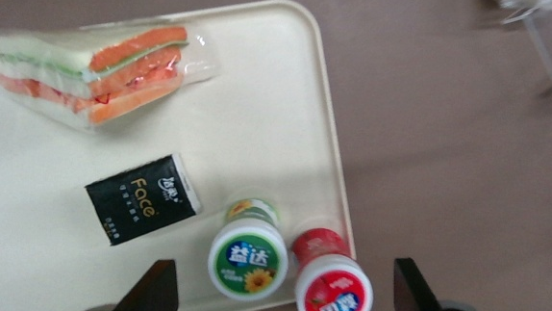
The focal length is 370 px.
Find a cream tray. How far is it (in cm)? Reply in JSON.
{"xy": [288, 59], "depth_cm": 32.8}
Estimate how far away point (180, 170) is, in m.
0.304
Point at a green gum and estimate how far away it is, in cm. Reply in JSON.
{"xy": [248, 258], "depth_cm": 25.3}
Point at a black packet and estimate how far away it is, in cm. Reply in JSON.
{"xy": [143, 198], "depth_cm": 29.6}
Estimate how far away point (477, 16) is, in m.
0.346
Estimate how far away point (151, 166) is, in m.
0.296
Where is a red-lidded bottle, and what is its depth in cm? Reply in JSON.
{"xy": [333, 293], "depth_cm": 26.5}
